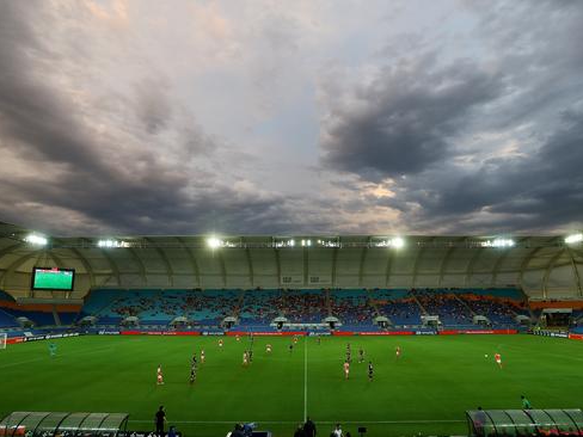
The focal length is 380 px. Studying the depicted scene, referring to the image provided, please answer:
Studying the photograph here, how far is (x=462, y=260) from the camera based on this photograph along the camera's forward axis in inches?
2744

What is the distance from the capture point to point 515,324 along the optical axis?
64867 millimetres

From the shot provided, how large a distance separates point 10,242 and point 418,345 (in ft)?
203

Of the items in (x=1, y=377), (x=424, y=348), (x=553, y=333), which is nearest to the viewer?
(x=1, y=377)

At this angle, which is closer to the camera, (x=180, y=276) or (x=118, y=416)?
(x=118, y=416)

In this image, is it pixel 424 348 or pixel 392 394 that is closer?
pixel 392 394

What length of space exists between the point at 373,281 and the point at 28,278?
64688mm

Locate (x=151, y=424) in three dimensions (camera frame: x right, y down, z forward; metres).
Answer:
(-6.29, 9.29, 17.26)

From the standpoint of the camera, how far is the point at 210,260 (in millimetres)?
71761

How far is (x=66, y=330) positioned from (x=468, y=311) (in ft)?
234

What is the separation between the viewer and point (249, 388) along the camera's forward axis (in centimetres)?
2375

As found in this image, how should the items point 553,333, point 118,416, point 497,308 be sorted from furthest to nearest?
point 497,308 → point 553,333 → point 118,416

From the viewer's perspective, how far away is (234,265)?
72.7 metres

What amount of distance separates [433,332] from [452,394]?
4275 centimetres

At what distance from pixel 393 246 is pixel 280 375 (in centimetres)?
4152

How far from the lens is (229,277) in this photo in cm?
7501

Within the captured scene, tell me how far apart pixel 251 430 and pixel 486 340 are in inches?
1877

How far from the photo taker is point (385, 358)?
114 feet

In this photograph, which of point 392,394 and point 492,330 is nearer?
point 392,394

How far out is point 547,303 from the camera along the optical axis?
67058mm

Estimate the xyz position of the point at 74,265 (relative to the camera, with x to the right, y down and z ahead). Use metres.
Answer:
(-41.63, 9.14, 74.51)

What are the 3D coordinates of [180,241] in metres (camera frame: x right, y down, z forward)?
(-18.84, 4.04, 65.54)

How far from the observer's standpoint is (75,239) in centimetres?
6407
